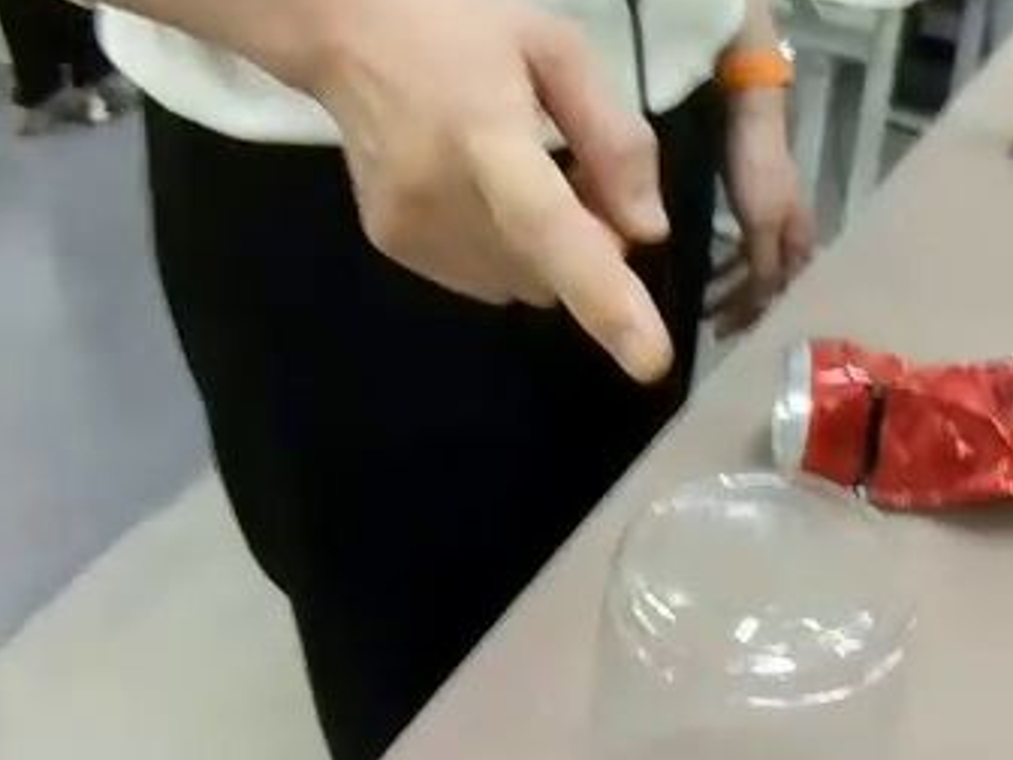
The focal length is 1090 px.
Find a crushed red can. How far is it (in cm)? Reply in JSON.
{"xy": [1008, 429], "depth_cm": 35.7}
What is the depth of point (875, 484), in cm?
36.9
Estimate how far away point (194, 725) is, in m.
1.40
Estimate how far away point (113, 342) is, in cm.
207.7
